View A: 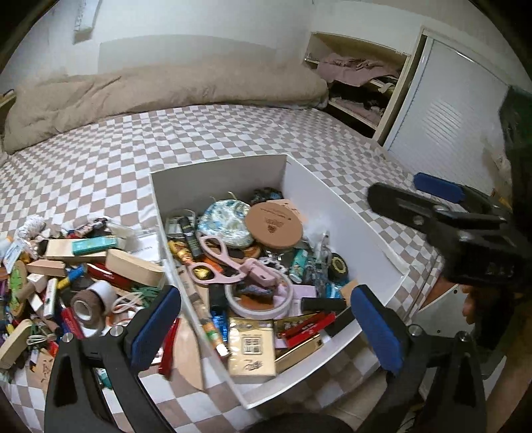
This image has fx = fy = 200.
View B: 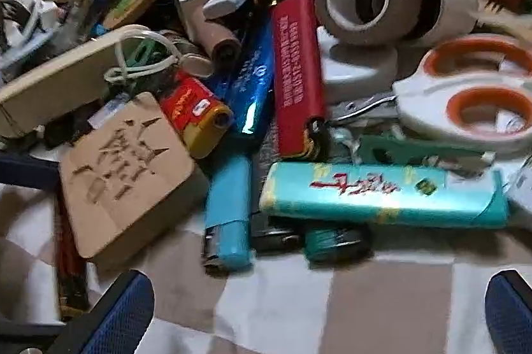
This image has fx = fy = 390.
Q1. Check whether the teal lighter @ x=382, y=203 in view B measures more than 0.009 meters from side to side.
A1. yes

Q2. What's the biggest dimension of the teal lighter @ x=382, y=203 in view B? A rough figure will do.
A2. approx. 0.08 meters

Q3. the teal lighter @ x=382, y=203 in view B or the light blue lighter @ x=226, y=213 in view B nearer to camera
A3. the teal lighter

